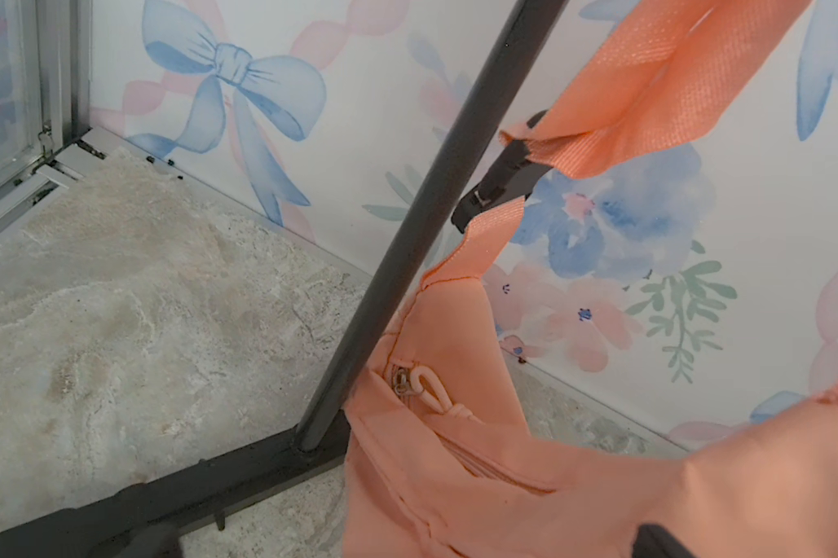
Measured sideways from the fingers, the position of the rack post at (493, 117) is 1 in right.
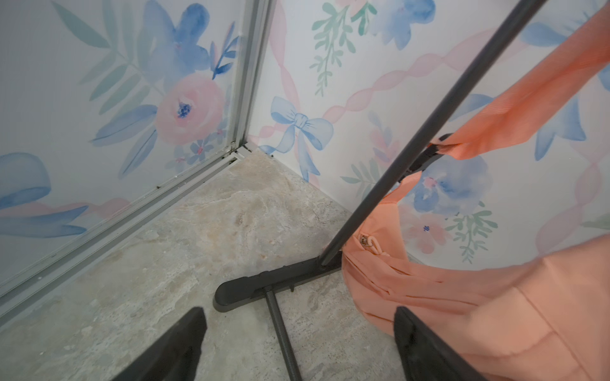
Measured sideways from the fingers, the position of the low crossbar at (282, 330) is 1 in left.
